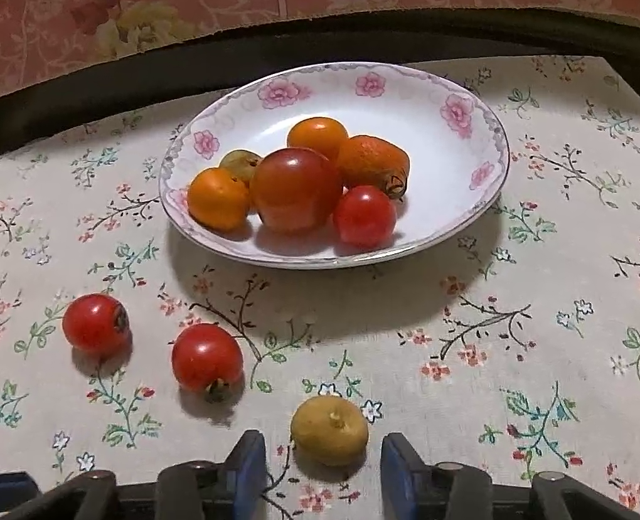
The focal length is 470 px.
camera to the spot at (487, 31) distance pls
29.4 cm

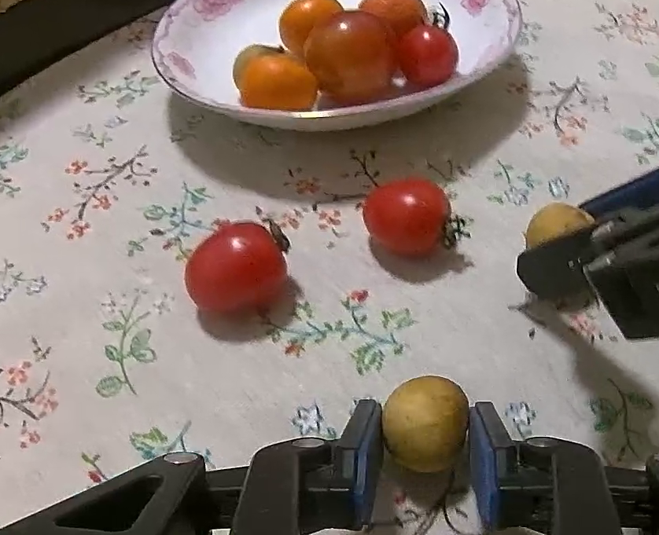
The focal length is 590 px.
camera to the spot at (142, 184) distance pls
25.2 cm

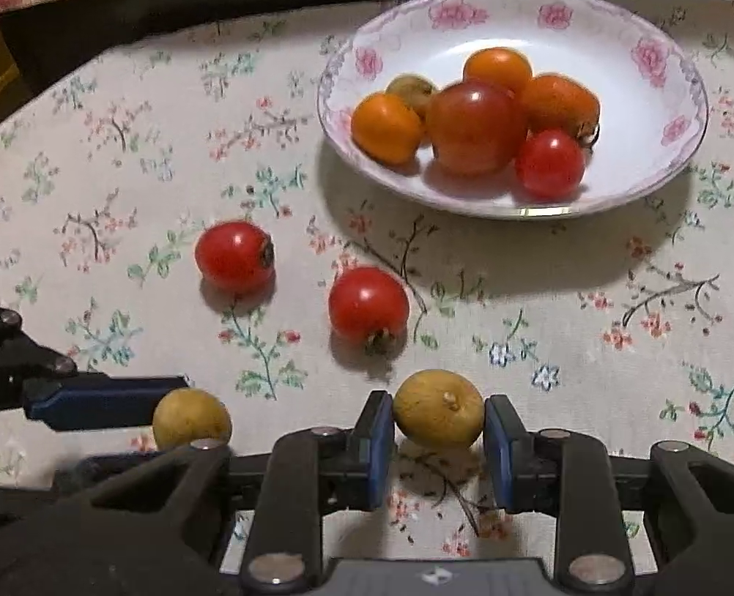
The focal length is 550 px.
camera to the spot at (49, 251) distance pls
26.5 cm

